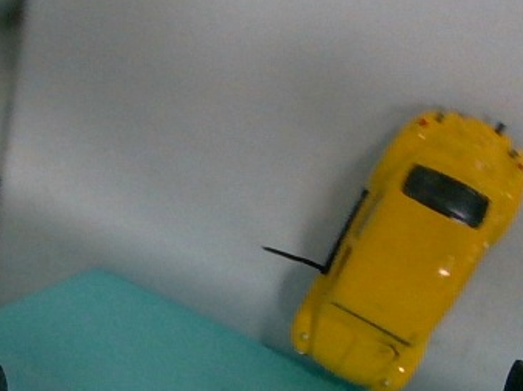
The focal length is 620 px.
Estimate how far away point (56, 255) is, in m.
0.299
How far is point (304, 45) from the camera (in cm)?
22.7
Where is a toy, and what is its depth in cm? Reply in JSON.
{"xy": [407, 254], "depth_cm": 18.9}
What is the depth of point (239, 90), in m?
0.241
